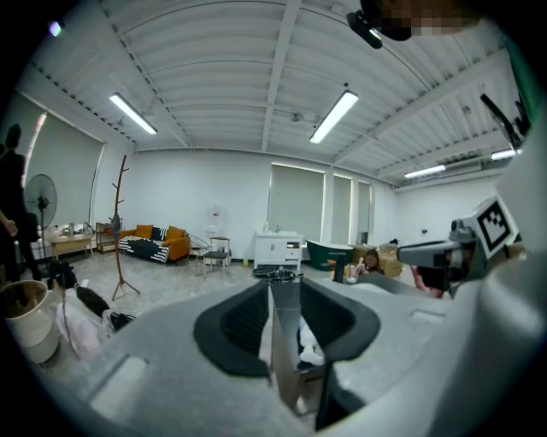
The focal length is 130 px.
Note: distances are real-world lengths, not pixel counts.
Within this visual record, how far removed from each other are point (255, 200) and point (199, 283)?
200.8cm

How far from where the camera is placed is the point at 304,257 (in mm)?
3075

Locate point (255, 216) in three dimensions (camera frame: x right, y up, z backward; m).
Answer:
(-0.587, -0.016, -2.909)

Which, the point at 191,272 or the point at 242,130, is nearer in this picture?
the point at 191,272

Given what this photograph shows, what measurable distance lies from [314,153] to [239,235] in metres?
2.684

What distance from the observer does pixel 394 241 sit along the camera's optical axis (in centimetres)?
236.0

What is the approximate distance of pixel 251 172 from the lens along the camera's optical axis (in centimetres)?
292.9

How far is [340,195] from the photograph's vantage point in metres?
3.478

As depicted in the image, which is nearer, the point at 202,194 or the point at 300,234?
the point at 202,194

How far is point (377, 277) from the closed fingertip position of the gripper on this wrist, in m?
0.966

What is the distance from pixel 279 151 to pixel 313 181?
1.181 metres

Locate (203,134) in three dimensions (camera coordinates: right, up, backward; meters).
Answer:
(-1.683, 1.781, -2.302)

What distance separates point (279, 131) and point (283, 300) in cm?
271.6

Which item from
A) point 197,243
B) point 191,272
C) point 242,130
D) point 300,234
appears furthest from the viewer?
point 300,234

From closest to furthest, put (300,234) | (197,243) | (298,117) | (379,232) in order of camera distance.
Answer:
(298,117), (197,243), (300,234), (379,232)

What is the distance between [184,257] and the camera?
8.072 feet

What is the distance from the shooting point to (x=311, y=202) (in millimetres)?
3288

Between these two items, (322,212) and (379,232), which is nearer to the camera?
(322,212)

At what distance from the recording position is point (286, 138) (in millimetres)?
2529

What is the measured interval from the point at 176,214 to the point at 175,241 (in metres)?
0.779

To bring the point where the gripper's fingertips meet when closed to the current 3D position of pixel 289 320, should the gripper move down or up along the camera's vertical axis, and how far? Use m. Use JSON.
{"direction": "down", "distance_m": 0.311}

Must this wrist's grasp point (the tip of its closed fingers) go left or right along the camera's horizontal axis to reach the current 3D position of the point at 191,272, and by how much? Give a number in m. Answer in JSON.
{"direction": "left", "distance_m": 1.562}

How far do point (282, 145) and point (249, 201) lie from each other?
153.2 cm

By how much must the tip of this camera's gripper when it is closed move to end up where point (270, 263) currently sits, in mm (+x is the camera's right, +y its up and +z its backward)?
(-214, -897, -2359)

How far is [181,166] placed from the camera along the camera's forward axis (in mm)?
2537

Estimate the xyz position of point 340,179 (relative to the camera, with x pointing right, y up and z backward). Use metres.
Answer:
(1.732, 1.049, -3.491)

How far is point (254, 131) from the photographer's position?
229.3cm
